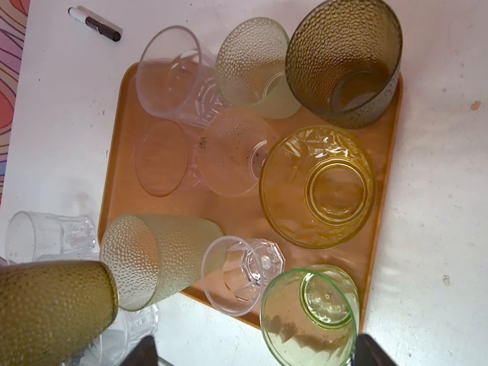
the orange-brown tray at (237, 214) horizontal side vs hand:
left
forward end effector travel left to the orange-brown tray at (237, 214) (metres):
0.226
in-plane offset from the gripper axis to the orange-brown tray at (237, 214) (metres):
0.012 to the left, 0.094 down
